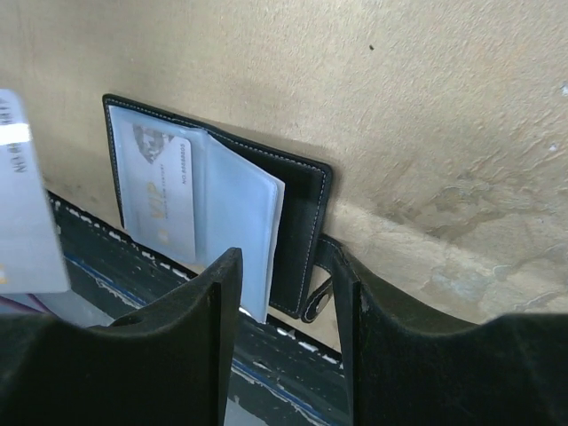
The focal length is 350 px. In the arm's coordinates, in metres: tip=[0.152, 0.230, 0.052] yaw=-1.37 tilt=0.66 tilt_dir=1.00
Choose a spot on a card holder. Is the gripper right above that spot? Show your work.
Card holder: at (304, 177)
Where the gripper would land: (322, 221)
Error right in the image ≈ -0.010 m
Error up in the image ≈ 0.023 m
Image right, in the arm's axes = (cos(yaw), sin(yaw)) = (cos(-1.37), sin(-1.37)) = (0.199, -0.980)
Image up, in the arm's axes = (-sin(yaw), cos(yaw)) = (0.980, 0.199)
Move = error right * image right + error up * image up = -0.010 * (0.199, -0.980) + 0.023 * (0.980, 0.199) = (0.021, 0.014) m
Goal = tip + move = (0.152, 0.230) + (0.021, 0.014) = (0.173, 0.244) m
Length of the move = sqrt(0.021^2 + 0.014^2) = 0.025 m
Lined up (within 0.02 m)? 0.025 >= 0.02, so no
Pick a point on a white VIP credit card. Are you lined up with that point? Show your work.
White VIP credit card: at (32, 264)
Where the gripper would land: (322, 221)
Error right in the image ≈ -0.062 m
Error up in the image ≈ 0.015 m (as if seen from straight overhead; perspective puts the point's pixel below the landing spot)
Image right, in the arm's axes = (cos(yaw), sin(yaw)) = (cos(-1.37), sin(-1.37)) = (0.199, -0.980)
Image up, in the arm's axes = (-sin(yaw), cos(yaw)) = (0.980, 0.199)
Move = error right * image right + error up * image up = -0.062 * (0.199, -0.980) + 0.015 * (0.980, 0.199) = (0.002, 0.064) m
Goal = tip + move = (0.152, 0.230) + (0.002, 0.064) = (0.154, 0.294) m
Length of the move = sqrt(0.002^2 + 0.064^2) = 0.064 m
Lined up (within 0.02 m)? 0.064 >= 0.02, so no
